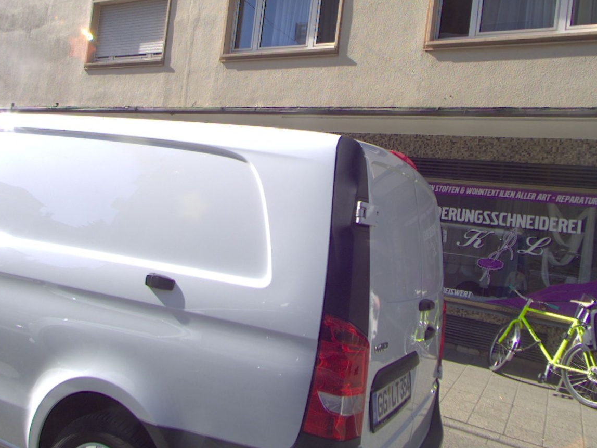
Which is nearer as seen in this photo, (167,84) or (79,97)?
(167,84)

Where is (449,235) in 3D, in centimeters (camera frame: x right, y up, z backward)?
(83, -6, -294)

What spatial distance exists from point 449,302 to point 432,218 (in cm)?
51

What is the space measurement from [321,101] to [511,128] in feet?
9.72

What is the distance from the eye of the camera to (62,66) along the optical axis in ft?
36.9

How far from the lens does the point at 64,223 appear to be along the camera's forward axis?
7.18ft

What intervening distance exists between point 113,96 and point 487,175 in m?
7.49

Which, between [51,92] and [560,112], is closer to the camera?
[560,112]

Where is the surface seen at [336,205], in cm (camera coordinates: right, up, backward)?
(12, 6, -163)

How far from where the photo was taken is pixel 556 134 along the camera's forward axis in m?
6.73

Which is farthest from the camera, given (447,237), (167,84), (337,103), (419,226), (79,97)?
(79,97)

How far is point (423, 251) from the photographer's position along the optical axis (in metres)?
2.13

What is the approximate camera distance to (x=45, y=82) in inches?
452

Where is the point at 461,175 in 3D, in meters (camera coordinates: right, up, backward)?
(2.25, 0.66, -7.41)

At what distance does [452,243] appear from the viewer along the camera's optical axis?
299 cm

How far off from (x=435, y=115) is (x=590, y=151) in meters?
2.06

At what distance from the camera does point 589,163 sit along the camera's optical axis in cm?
679

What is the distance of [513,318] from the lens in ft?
22.7

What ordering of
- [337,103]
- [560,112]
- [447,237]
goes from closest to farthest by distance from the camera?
[447,237] < [560,112] < [337,103]

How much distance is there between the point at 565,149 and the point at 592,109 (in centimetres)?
112

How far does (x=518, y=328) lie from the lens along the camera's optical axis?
262 inches

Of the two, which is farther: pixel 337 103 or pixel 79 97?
pixel 79 97

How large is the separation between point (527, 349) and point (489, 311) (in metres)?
0.85
